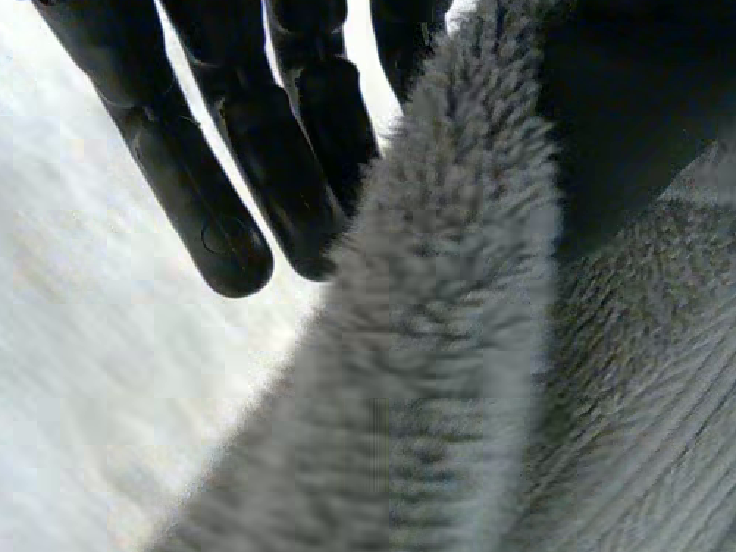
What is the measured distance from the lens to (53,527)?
21.17 inches

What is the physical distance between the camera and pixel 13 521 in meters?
0.52

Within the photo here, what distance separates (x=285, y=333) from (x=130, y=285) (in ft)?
0.63

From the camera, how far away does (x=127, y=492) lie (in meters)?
0.58

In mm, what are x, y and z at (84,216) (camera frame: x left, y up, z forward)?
(282, 59, 585)

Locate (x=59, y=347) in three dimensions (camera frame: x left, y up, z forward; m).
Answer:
(0.295, -0.068, 0.559)

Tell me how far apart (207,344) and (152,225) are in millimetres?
143

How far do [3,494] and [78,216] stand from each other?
26.3cm

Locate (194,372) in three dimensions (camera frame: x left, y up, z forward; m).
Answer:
(0.189, -0.106, 0.636)

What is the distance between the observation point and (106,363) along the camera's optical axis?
58.3 cm

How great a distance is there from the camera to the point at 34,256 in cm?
55.4

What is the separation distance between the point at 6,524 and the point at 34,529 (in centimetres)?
2.3

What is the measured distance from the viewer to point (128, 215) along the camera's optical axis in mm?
612

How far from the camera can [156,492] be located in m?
0.60

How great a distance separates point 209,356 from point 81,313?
13.9 cm

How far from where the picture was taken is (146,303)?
2.013ft

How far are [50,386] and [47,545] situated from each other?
0.14 metres

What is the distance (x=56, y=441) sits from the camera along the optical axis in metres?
0.55
